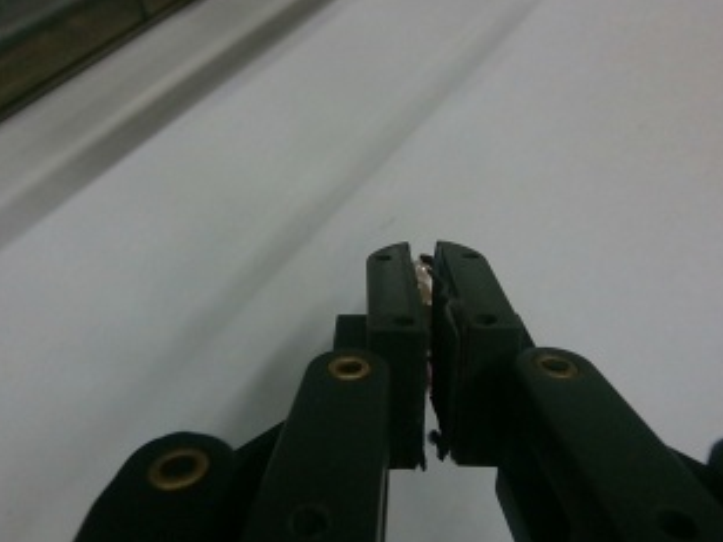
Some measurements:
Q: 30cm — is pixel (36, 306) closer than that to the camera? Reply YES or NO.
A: YES
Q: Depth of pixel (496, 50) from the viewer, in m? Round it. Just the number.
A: 0.20
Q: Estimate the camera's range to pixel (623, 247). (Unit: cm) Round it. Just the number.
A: 16
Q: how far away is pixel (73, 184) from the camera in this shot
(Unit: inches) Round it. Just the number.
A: 6
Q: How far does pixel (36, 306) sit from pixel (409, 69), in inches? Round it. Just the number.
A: 6
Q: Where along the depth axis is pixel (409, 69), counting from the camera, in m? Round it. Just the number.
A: 0.19
